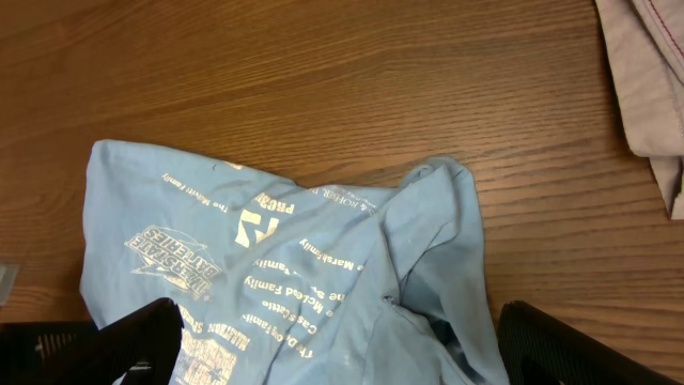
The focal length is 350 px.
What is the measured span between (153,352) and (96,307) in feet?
1.317

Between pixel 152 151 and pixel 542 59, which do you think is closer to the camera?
pixel 542 59

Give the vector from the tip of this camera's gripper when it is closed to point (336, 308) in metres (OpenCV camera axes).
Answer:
(-0.002, 0.068, 0.209)

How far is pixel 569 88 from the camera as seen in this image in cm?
26.5

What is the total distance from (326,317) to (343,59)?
0.242 meters

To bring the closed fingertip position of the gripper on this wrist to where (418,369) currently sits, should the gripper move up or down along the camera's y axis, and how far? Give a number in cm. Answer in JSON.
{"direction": "down", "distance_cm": 9.9}

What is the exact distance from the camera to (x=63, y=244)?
445mm

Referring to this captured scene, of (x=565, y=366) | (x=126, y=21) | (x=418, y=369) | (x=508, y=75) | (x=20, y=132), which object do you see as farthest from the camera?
(x=20, y=132)

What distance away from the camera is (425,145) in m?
0.299

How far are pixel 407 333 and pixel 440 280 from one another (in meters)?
0.048

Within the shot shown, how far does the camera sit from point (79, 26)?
1.579 ft

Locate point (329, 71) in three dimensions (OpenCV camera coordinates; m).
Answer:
(-0.009, -0.117, 0.339)

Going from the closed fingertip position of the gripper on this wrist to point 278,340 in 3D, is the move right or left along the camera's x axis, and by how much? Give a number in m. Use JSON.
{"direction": "left", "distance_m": 0.056}

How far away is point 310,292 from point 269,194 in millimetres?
101

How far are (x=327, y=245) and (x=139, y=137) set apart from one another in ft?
0.911

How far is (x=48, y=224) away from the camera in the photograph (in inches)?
18.09

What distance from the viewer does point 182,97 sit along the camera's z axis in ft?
1.315

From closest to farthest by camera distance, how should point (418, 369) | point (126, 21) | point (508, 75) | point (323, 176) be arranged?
point (418, 369)
point (508, 75)
point (323, 176)
point (126, 21)

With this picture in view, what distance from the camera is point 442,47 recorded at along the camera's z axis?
302 mm

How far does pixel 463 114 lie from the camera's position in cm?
29.1

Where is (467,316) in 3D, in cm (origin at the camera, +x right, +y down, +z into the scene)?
(9.6, 9.4, 25.9)

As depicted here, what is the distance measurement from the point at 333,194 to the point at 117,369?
0.256 meters

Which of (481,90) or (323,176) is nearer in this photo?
(481,90)

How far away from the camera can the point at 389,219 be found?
0.287 m

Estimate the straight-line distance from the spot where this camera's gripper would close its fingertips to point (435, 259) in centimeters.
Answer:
20.0

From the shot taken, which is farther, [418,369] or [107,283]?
[107,283]

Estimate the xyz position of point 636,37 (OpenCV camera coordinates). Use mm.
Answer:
(199, -102, 230)
